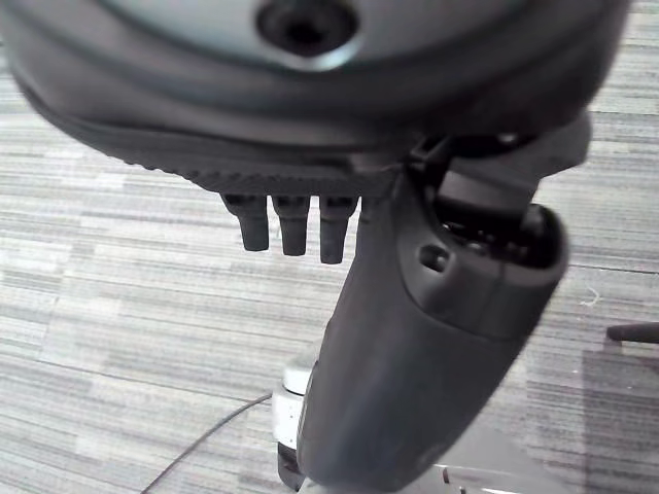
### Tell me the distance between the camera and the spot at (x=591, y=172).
60.6 cm

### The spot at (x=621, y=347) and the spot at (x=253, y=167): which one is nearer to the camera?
The spot at (x=253, y=167)

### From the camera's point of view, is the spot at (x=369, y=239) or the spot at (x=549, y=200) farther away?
The spot at (x=549, y=200)

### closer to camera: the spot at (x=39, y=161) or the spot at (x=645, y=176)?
The spot at (x=645, y=176)

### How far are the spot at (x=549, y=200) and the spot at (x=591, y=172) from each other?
10.0 cm

